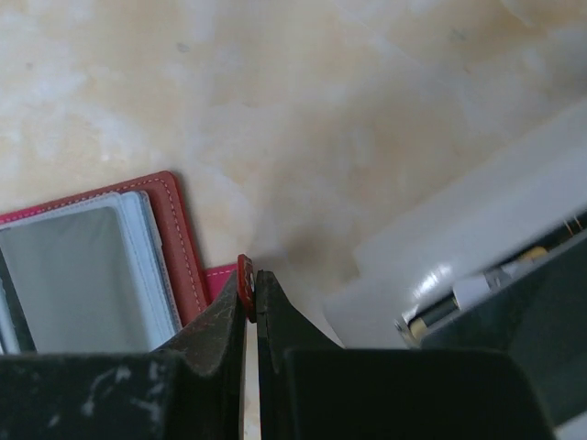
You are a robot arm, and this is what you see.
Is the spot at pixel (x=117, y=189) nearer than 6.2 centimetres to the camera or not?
No
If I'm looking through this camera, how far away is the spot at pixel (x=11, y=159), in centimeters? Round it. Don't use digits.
Sixteen centimetres
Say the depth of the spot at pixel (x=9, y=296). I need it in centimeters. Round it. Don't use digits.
Sixteen centimetres
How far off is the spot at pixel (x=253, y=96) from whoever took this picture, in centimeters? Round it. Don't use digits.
Fifteen centimetres
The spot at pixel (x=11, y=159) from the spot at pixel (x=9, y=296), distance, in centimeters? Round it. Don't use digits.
Six centimetres
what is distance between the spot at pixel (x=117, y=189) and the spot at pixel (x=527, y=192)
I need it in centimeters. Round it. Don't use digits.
Fifteen centimetres
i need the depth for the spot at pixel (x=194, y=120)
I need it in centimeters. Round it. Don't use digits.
Fifteen centimetres
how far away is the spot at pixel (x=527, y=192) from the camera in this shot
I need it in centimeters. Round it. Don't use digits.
Fourteen centimetres
